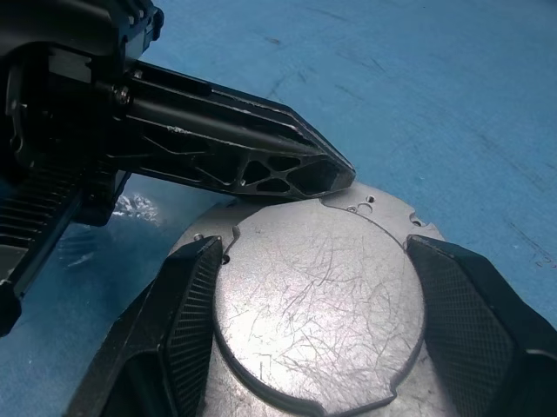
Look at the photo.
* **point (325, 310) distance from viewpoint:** 9cm
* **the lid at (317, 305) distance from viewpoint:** 9cm
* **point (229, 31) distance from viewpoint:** 24cm
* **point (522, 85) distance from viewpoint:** 24cm
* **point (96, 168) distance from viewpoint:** 9cm
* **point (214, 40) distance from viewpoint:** 24cm
